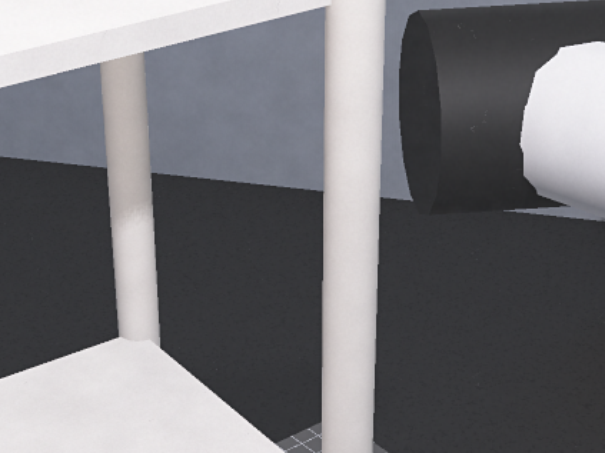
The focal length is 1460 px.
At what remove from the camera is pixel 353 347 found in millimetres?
525

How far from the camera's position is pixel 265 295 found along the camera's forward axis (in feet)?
7.835

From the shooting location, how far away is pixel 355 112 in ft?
1.587

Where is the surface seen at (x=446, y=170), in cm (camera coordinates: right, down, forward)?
(6.5, -2.5, 66.8)

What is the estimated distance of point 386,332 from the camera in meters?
2.286

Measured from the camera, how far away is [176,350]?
2.234 m

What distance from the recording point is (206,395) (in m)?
0.636

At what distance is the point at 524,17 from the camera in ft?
2.239

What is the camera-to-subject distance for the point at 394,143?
104.58 inches

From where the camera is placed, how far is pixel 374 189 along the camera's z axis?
50.0cm

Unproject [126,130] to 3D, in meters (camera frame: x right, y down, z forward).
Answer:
(-0.076, -0.041, 0.627)
